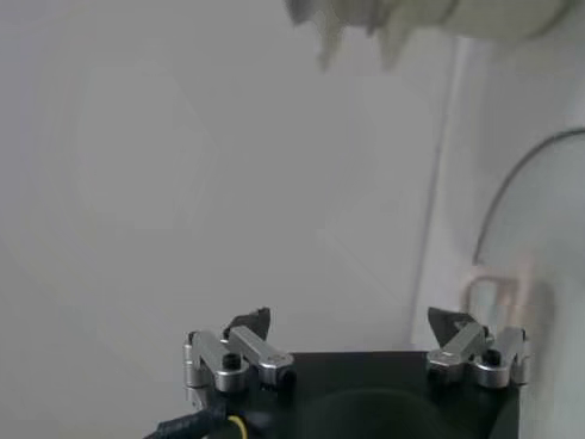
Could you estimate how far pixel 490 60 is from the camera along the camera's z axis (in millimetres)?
442

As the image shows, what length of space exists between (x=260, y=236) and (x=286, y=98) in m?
0.231

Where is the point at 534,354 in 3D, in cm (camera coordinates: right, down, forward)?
(18.4, 10.3, 27.9)

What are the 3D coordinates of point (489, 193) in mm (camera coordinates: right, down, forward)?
(211, -27, 401)

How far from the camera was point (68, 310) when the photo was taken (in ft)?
2.379

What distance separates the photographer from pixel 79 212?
0.691 meters

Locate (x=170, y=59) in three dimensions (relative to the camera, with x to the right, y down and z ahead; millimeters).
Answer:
(-190, -253, 639)

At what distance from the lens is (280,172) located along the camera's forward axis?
65.4cm

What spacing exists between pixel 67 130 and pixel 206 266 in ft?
1.028

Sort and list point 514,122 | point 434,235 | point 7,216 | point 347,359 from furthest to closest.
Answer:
point 7,216 → point 434,235 → point 514,122 → point 347,359

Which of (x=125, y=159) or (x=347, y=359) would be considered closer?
(x=347, y=359)

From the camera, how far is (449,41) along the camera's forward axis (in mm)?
594

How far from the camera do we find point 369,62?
0.612m

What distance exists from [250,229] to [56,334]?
403 millimetres

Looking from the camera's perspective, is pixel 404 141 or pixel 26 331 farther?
pixel 26 331

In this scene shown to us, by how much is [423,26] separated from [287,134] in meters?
0.352

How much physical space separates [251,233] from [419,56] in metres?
0.394

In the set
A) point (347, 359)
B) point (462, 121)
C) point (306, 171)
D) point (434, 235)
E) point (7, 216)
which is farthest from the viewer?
point (7, 216)

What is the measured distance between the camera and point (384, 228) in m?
0.649

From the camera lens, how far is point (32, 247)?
0.709 meters

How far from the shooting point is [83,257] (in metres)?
0.705

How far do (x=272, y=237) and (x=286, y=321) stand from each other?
0.496 feet

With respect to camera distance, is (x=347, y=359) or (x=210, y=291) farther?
(x=210, y=291)
